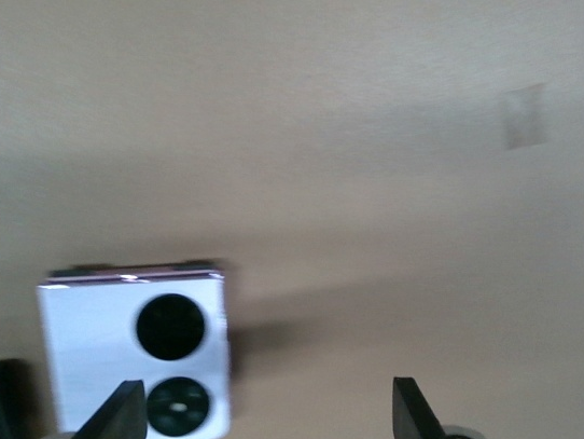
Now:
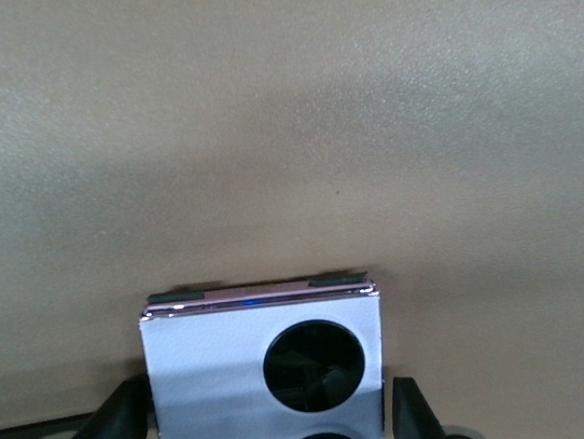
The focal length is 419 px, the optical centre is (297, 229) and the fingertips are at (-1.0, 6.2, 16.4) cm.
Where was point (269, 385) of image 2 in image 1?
[137, 339]
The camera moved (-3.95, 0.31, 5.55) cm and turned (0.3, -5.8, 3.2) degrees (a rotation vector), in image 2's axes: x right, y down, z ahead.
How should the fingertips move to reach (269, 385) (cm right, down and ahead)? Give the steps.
Same point in image 1: (137, 339)
Lens distortion: small
With the camera's turn undone = (137, 339) rotated by (-0.3, 5.8, -3.2) degrees = (190, 345)
Disparity in x = 190 - 269 = -79 px
Pixels from centre = 190 - 297 = -107 px
Depth = (focal length * move right - pixels from centre * move ahead) / disparity = (419 * (-3.95) - (-107) * 5.55) / (-79) = (-1655.05 - (-593.85)) / (-79) = -1061.2 / (-79) = 13.4 cm
Right of the camera = (x - centre x) * depth / focal length = (269 - 297) * 13.4 / 419 = -0.9 cm
Down from the camera = (y - centre y) * depth / focal length = (385 - 229) * 13.4 / 419 = 5.0 cm
From the fingertips = (right, down, depth) - fingertips = (-0.9, 5.0, 13.4) - (-1.0, 6.2, 16.4) = (0.1, -1.2, -3.0) cm
Is that point where the fingertips would close? maybe
